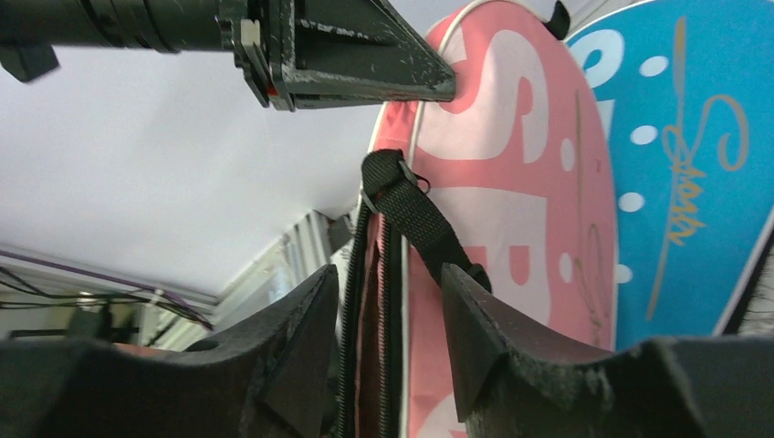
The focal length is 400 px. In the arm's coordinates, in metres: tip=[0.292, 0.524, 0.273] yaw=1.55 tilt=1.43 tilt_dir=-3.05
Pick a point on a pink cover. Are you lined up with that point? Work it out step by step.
Pink cover: at (507, 146)
Spot straight below the gripper: (434, 295)
Gap right in the picture ≈ 0.037 m
Gap up in the picture ≈ 0.076 m
Picture right, in the arm's axes = (cos(yaw), sin(yaw)) = (cos(1.55), sin(1.55)) = (0.021, 1.000)
Picture up, in the arm's axes = (-sin(yaw), cos(yaw)) = (-1.000, 0.021)
Move = gap right × picture right + gap up × picture up = 0.037 × (0.021, 1.000) + 0.076 × (-1.000, 0.021) = (-0.075, 0.039) m
Goal = tip + move = (0.292, 0.524) + (-0.075, 0.039) = (0.217, 0.563) m
Distance to move = √((-0.075)² + 0.039²) = 0.085 m
Lined up (within 0.02 m)? 0.085 ≥ 0.02, so no
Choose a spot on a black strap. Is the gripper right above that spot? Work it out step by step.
Black strap: at (396, 198)
Spot straight below the gripper: (434, 295)
Gap right in the picture ≈ -0.001 m
Gap up in the picture ≈ 0.037 m
Picture right, in the arm's axes = (cos(yaw), sin(yaw)) = (cos(1.55), sin(1.55)) = (0.021, 1.000)
Picture up, in the arm's axes = (-sin(yaw), cos(yaw)) = (-1.000, 0.021)
Move = gap right × picture right + gap up × picture up = -0.001 × (0.021, 1.000) + 0.037 × (-1.000, 0.021) = (-0.037, 0.000) m
Goal = tip + move = (0.292, 0.524) + (-0.037, 0.000) = (0.255, 0.524) m
Distance to move = √((-0.037)² + 0.000²) = 0.037 m
Lined up (within 0.02 m)? 0.037 ≥ 0.02, so no
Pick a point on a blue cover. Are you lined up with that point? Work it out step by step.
Blue cover: at (675, 57)
Spot straight below the gripper: (434, 295)
Gap right in the picture ≈ 0.149 m
Gap up in the picture ≈ 0.248 m
Picture right, in the arm's axes = (cos(yaw), sin(yaw)) = (cos(1.55), sin(1.55)) = (0.021, 1.000)
Picture up, in the arm's axes = (-sin(yaw), cos(yaw)) = (-1.000, 0.021)
Move = gap right × picture right + gap up × picture up = 0.149 × (0.021, 1.000) + 0.248 × (-1.000, 0.021) = (-0.245, 0.154) m
Goal = tip + move = (0.292, 0.524) + (-0.245, 0.154) = (0.047, 0.678) m
Distance to move = √((-0.245)² + 0.154²) = 0.289 m
Lined up (within 0.02 m)? 0.289 ≥ 0.02, so no
